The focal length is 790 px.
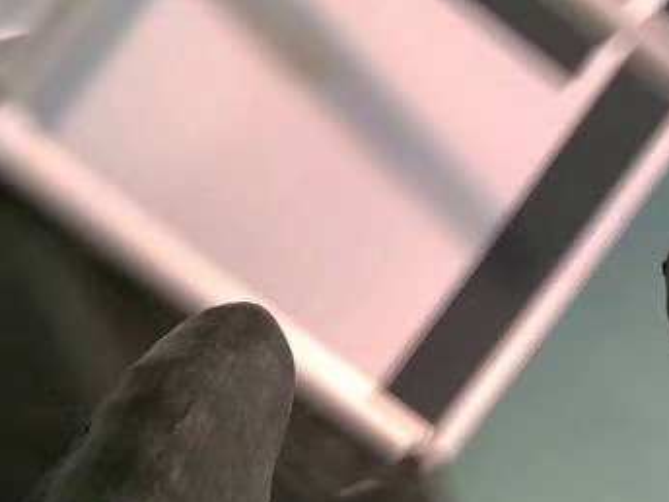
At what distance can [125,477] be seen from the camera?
0.066 meters

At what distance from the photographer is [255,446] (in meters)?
0.088

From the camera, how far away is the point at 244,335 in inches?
3.58

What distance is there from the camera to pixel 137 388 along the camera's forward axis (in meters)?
0.080

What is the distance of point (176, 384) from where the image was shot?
7.7 cm
